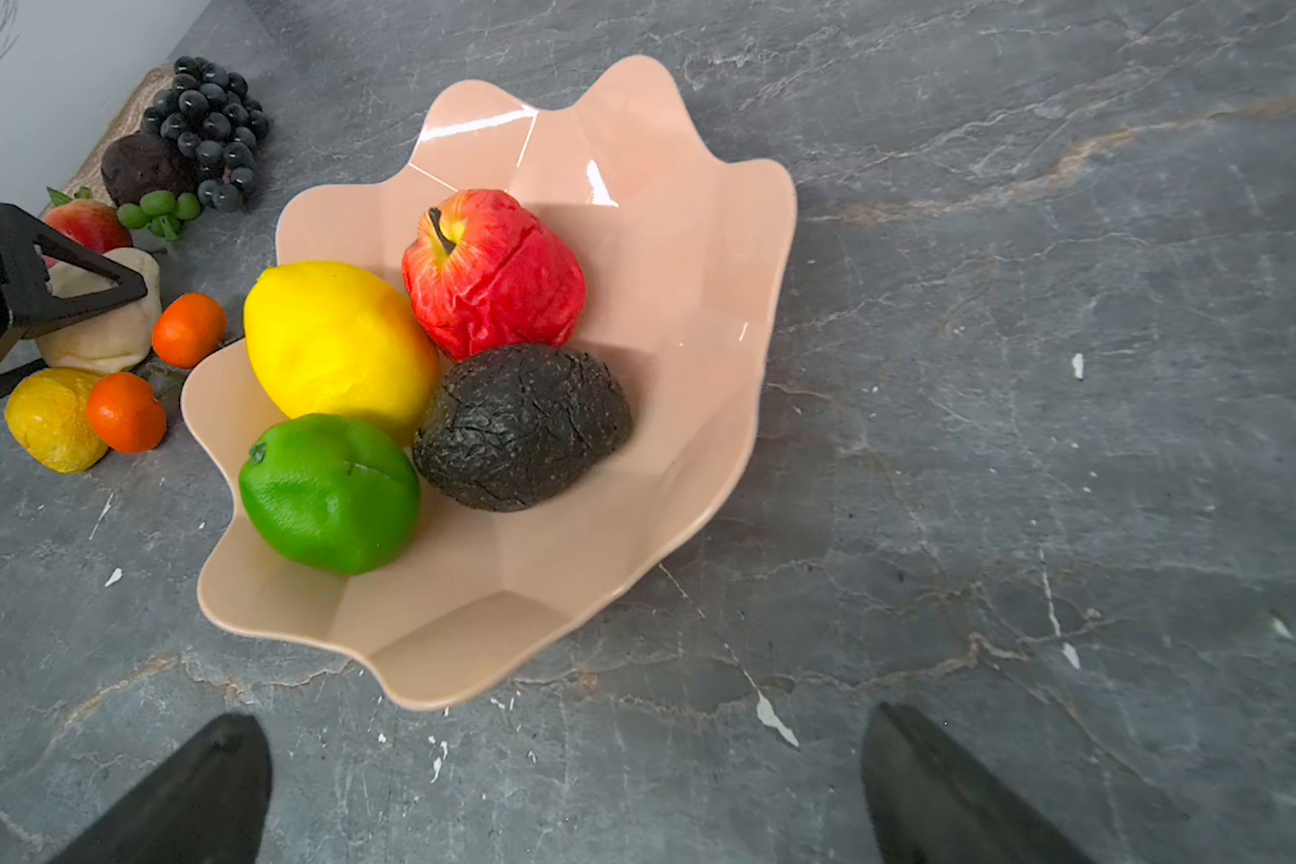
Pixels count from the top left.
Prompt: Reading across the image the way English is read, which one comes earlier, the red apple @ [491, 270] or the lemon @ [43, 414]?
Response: the lemon

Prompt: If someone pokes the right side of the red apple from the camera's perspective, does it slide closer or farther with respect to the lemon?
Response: closer

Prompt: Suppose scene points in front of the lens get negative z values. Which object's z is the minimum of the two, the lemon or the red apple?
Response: the lemon

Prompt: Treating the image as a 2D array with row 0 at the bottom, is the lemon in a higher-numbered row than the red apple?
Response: no

